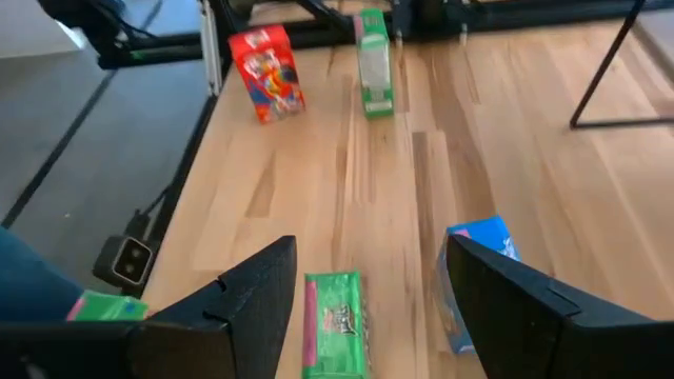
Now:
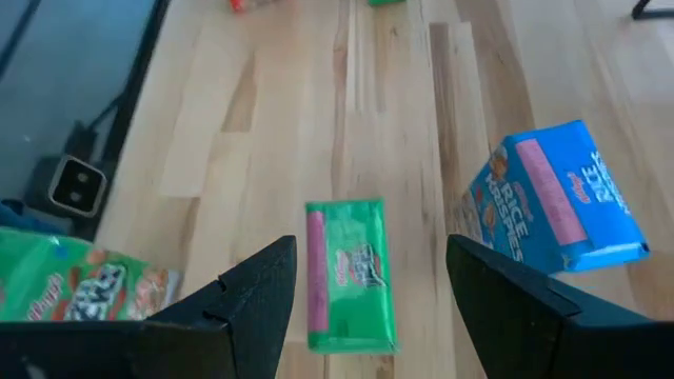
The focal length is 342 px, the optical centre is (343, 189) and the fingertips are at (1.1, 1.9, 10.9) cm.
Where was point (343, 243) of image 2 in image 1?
[329, 303]
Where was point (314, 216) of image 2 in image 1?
[310, 284]
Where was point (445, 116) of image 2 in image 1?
[424, 205]
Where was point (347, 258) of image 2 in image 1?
[331, 314]
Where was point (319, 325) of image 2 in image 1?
[310, 363]
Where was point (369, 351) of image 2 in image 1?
out of view
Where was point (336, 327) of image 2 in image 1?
[321, 365]
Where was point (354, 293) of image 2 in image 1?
[335, 339]
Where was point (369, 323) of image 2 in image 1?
[344, 361]
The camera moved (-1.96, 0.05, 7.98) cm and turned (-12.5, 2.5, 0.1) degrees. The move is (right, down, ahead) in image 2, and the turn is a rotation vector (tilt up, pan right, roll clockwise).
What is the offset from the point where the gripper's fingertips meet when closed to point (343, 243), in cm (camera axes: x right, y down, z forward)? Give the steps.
Same point in image 1: (329, 303)
Lens distortion: small
Corrected for the turn = (329, 303) rotated by (12.5, -2.5, -0.1) degrees = (315, 225)
Disparity in x = 315 − 343 = -28 px
Pixels from centre = 315 − 343 = -28 px
Depth = (focal length × move right − pixels from centre × move ahead) ÷ disparity = (342 × (-1.96) − (-28) × 7.98) ÷ (-28) = (-670.32 − (-223.44)) ÷ (-28) = -446.88 ÷ (-28) = 16.0 cm
Right of the camera = (x − centre x) × depth ÷ focal length = (343 − 343) × 16.0 ÷ 342 = 0.0 cm
Down from the camera = (y − centre y) × depth ÷ focal length = (243 − 189) × 16.0 ÷ 342 = 2.5 cm
From the fingertips = (right, down, depth) − fingertips = (0.0, 2.5, 16.0) − (1.1, 1.9, 10.9) = (-1.1, 0.6, 5.1) cm
If I closed now, would that point be between the fingertips? no
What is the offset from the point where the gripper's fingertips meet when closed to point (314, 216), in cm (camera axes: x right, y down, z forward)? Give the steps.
Same point in image 1: (310, 284)
Lens distortion: small
Corrected for the turn = (310, 284) rotated by (12.5, -2.5, -0.1) degrees = (296, 207)
Disparity in x = 296 − 314 = -18 px
Pixels from centre = 296 − 343 = -47 px
Depth = (focal length × move right − pixels from centre × move ahead) ÷ disparity = (342 × (-1.96) − (-47) × 7.98) ÷ (-18) = (-670.32 − (-375.06)) ÷ (-18) = -295.26 ÷ (-18) = 16.4 cm
Right of the camera = (x − centre x) × depth ÷ focal length = (314 − 343) × 16.4 ÷ 342 = -1.4 cm
Down from the camera = (y − centre y) × depth ÷ focal length = (216 − 189) × 16.4 ÷ 342 = 1.3 cm
From the fingertips = (right, down, depth) − fingertips = (-1.4, 1.3, 16.4) − (1.1, 1.9, 10.9) = (-2.5, -0.6, 5.5) cm
If I closed now, would that point be between the fingertips? no
